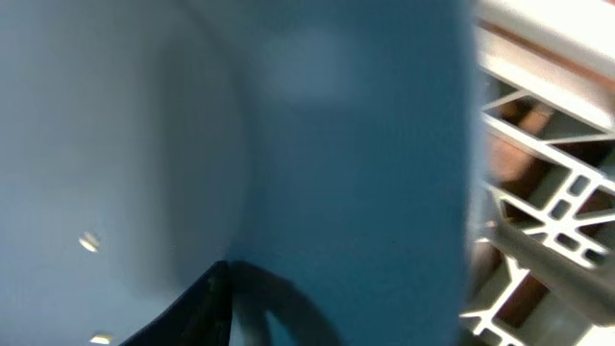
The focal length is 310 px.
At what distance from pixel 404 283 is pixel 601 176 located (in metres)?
0.13

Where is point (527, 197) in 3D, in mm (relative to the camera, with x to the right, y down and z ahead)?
(112, 13, 156)

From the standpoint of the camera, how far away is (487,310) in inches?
6.30

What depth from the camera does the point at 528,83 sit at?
10.4 cm

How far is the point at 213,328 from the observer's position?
0.08m

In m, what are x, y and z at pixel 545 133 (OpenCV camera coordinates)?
(0.117, -0.019, 0.150)

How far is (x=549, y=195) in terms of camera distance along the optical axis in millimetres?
149

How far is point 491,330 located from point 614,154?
0.10 m

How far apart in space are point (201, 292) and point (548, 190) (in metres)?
0.16

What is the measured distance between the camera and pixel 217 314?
0.267ft

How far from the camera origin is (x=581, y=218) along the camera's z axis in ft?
0.49

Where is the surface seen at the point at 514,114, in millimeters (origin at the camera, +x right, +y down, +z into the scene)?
(103, -28, 152)

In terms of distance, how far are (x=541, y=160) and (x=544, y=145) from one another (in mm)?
11

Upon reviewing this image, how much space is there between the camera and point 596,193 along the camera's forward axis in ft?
0.49

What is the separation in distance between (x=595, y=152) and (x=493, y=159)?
44 mm

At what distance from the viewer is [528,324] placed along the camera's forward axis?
0.16m

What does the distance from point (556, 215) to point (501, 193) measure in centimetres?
2.5

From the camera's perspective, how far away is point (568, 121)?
0.15 metres

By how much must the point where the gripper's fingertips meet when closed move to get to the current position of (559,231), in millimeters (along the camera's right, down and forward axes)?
(123, -6, 53)

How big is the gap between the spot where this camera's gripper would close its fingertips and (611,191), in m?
0.15
